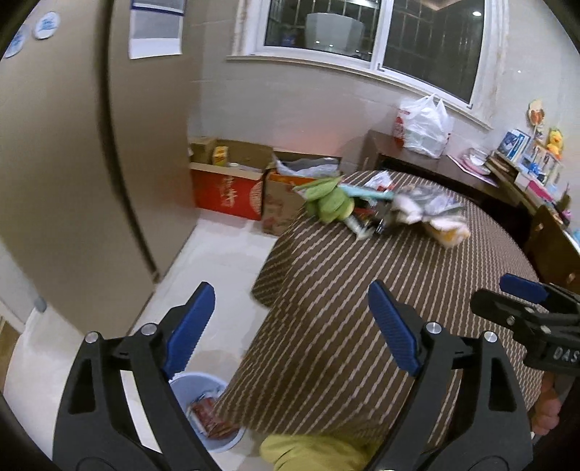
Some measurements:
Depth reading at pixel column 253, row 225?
133.3 cm
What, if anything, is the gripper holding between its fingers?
The gripper doesn't appear to be holding anything, as the space between its black fingers looks empty.
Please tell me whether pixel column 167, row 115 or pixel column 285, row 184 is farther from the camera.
pixel column 285, row 184
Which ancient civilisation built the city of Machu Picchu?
Machu Picchu was built by the Inca civilisation.
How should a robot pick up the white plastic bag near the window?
It should grip the bag gently near its gathered top and lift slowly so that the thin plastic doesn't tear.
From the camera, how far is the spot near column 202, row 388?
54.1 cm
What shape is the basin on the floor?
The basin on the floor is round.
